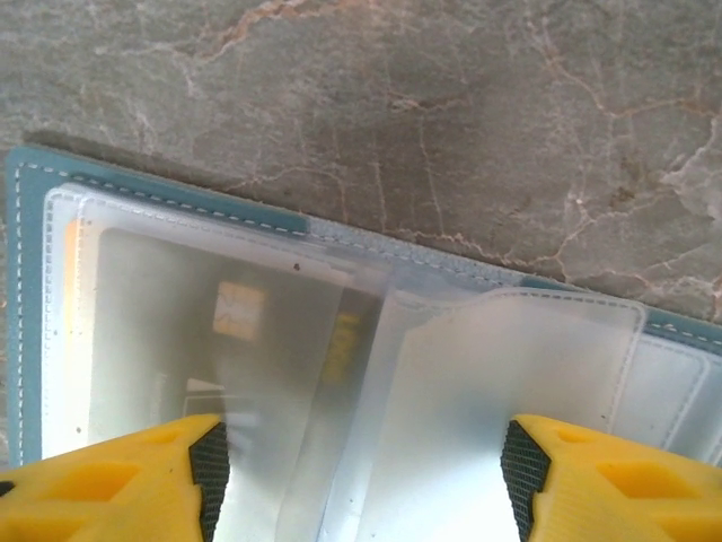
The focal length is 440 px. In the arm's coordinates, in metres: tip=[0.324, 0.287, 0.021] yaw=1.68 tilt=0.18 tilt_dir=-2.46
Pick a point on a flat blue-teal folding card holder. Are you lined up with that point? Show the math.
Flat blue-teal folding card holder: at (23, 338)
Going straight down, the gripper lands at: (367, 433)
Offset right in the image ≈ -0.073 m
Offset up in the image ≈ 0.019 m
Image right, in the arm's axes = (cos(yaw), sin(yaw)) = (cos(1.68), sin(1.68)) = (-0.109, 0.994)
Image up, in the arm's axes = (-sin(yaw), cos(yaw)) = (-0.994, -0.109)
Move = offset right * image right + offset up * image up = -0.073 * (-0.109, 0.994) + 0.019 * (-0.994, -0.109) = (-0.011, -0.075) m
Goal = tip + move = (0.324, 0.287) + (-0.011, -0.075) = (0.313, 0.212) m
Distance to move = sqrt((-0.011)^2 + (-0.075)^2) = 0.076 m
Lined up (within 0.02 m)? 0.076 >= 0.02, so no
